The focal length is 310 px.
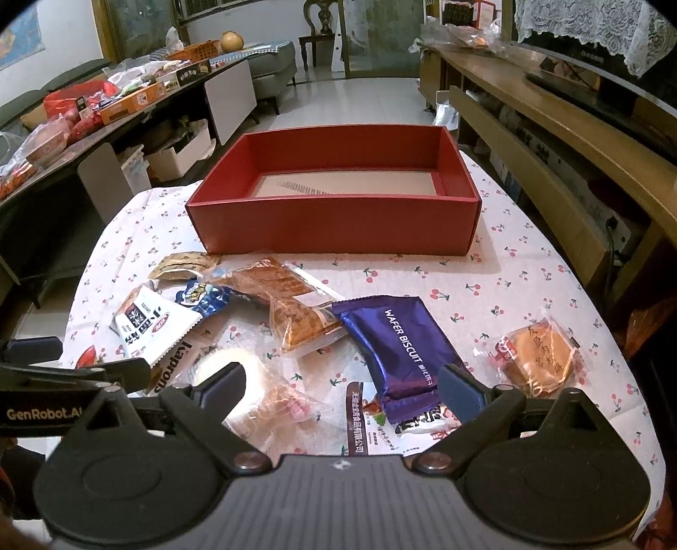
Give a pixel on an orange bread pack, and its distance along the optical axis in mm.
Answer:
(292, 305), 235 mm

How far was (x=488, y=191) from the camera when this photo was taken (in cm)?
38.3

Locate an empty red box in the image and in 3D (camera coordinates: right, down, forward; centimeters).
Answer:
[334,224], at (-0.6, -6.5, 28.9)

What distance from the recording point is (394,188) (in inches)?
15.24

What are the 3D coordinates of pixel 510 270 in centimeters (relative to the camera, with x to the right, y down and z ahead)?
(17.1, -2.5, 28.7)

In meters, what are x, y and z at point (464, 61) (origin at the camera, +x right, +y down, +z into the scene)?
(0.324, -0.613, 0.615)

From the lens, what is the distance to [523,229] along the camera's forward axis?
32.8 cm

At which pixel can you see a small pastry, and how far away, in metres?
[538,356], 0.198 metres

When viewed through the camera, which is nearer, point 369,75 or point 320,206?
point 320,206

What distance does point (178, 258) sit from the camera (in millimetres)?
316

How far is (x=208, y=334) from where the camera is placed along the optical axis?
26.4cm

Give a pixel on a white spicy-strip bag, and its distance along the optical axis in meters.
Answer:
[148,326], 0.230 meters

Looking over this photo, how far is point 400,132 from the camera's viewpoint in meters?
0.374

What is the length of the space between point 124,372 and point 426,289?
245 millimetres

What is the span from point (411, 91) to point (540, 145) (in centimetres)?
176.9

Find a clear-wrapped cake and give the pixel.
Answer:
[262, 389]

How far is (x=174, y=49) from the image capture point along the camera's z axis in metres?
1.202

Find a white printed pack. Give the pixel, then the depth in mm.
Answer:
(372,427), 201 mm

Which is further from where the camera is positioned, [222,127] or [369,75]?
[369,75]

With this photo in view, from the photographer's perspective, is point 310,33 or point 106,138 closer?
point 106,138

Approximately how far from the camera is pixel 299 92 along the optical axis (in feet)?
6.362

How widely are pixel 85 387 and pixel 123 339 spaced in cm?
16.0

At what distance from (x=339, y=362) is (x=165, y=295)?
0.658 ft
